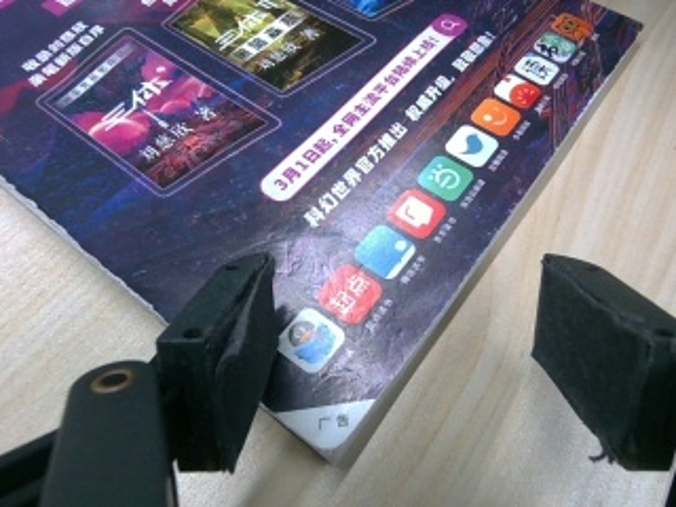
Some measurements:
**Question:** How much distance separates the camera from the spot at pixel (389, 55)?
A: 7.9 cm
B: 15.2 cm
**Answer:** B

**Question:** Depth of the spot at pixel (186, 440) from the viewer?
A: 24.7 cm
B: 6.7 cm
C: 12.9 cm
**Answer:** B

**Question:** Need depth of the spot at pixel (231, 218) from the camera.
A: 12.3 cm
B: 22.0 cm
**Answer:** A

